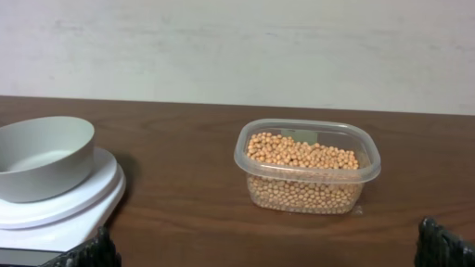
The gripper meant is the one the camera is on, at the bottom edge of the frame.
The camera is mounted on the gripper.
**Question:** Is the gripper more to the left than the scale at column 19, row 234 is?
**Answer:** No.

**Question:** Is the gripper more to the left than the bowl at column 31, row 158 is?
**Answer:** No.

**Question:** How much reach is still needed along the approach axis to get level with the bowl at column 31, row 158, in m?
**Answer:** 0.251 metres.

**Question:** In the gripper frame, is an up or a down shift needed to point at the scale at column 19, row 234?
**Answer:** Down.

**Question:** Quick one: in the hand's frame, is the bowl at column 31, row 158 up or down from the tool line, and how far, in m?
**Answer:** 0.087 metres down.

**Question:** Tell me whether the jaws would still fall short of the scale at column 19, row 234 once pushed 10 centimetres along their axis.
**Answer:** Yes.

